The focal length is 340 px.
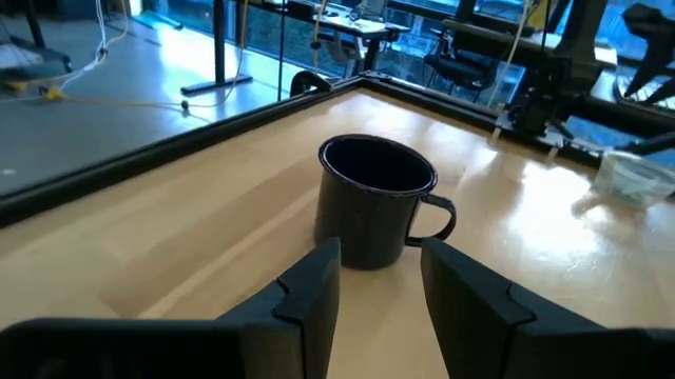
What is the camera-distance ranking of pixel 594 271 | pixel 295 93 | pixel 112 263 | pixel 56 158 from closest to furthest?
1. pixel 112 263
2. pixel 594 271
3. pixel 295 93
4. pixel 56 158

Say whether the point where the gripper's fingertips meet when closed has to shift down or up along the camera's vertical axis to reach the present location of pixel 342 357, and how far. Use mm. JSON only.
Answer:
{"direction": "down", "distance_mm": 92}

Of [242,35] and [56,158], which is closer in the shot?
[56,158]

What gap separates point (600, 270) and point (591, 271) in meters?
0.01

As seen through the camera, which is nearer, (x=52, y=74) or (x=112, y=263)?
(x=112, y=263)

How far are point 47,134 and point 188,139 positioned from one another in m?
2.02

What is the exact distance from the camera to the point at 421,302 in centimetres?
28.3

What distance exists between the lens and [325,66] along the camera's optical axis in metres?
3.23

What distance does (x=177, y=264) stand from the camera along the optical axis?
26.7 cm

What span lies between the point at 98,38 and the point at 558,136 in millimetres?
4045

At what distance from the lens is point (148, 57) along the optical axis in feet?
10.19

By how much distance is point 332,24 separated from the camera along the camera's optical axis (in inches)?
76.46

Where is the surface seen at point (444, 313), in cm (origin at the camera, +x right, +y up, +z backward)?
(2.6, -3.0, -8.5)

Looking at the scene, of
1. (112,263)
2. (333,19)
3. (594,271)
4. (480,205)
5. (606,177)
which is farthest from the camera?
(333,19)

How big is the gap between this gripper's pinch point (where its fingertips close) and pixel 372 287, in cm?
18.8

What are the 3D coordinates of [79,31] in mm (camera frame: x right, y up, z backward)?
(-2574, 1594, -3331)

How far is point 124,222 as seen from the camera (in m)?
0.29

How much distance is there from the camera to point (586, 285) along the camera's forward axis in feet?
1.12

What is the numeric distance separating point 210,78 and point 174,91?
44.7 cm

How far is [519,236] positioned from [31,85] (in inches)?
116.95

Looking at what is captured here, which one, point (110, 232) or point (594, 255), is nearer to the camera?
point (110, 232)

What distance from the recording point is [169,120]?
2.23 m

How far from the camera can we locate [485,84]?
9.170ft

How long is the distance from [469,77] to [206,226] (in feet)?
9.57

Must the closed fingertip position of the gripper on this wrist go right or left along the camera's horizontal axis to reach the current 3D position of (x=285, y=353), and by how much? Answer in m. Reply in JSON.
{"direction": "left", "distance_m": 0.018}

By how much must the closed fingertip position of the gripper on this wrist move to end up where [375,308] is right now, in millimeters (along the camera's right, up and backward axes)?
(18, -73, -159)

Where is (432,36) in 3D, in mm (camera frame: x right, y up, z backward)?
(819, 1385, -3010)
